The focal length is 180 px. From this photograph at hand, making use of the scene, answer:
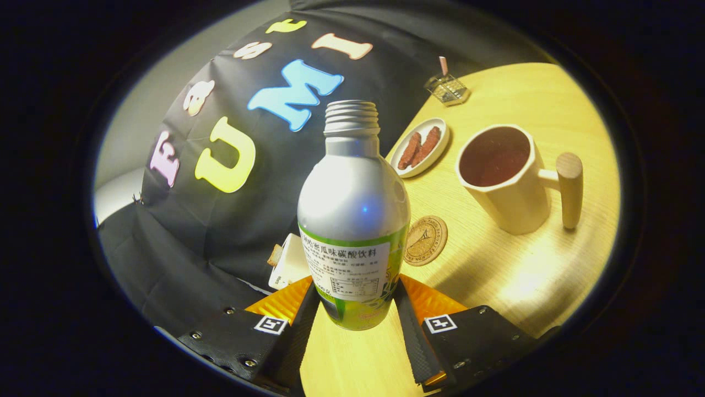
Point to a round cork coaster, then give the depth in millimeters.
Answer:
(426, 240), 275 millimeters

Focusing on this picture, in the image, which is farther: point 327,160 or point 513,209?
point 513,209

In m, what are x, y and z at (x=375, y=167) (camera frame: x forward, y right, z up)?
(0.083, 0.008, 0.021)

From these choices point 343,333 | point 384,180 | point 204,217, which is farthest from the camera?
point 204,217

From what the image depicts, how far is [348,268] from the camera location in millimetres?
84

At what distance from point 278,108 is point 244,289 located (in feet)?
3.170

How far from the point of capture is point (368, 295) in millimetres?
97

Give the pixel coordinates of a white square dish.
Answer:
(288, 263)

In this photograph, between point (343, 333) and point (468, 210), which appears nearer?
point (468, 210)

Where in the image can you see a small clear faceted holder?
(447,89)

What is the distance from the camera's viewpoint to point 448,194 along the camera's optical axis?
29.4cm

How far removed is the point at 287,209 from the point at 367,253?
2.173 ft

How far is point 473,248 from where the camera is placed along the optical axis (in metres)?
0.199

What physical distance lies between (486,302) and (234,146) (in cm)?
87.8

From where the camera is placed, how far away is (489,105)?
0.909ft

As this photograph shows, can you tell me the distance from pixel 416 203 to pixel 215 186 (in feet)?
2.529

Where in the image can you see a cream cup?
(504,177)

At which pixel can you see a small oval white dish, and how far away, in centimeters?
(423, 148), 41.2 centimeters

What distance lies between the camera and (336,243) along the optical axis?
0.079 meters

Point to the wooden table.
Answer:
[523,275]

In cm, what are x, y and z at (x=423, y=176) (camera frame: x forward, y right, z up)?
(38.0, 14.6, 7.4)

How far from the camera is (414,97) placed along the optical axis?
628mm

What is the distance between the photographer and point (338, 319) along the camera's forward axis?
0.117 m
